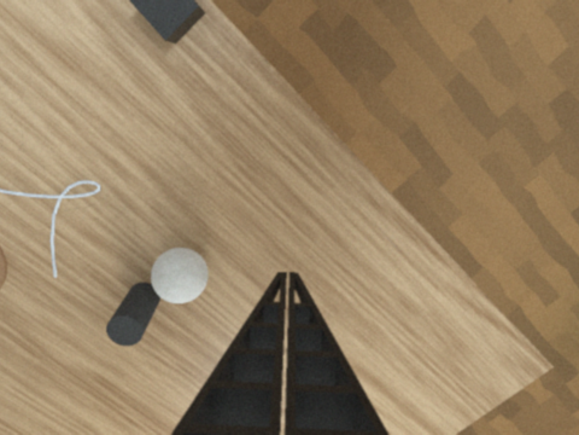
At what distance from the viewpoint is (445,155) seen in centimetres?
106.3

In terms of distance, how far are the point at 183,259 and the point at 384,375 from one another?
29.2 cm

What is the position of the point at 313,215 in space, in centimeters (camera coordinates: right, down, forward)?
(2.5, -0.2, 42.2)

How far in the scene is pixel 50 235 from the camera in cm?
41.6

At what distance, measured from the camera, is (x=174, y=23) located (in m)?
0.319

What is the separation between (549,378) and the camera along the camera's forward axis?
4.382 ft

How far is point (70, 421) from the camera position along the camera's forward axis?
0.501 m

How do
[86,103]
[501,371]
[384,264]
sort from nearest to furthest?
[86,103]
[384,264]
[501,371]

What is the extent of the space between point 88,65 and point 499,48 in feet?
3.184

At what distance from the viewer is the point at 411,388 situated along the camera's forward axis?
1.661 feet

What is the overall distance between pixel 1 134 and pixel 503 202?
1143 millimetres

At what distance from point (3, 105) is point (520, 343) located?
622mm

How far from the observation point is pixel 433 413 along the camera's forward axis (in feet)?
1.712

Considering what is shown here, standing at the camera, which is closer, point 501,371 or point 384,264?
point 384,264

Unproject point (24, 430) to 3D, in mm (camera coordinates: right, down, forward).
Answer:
(-339, 273, 503)

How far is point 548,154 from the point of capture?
1.074 m
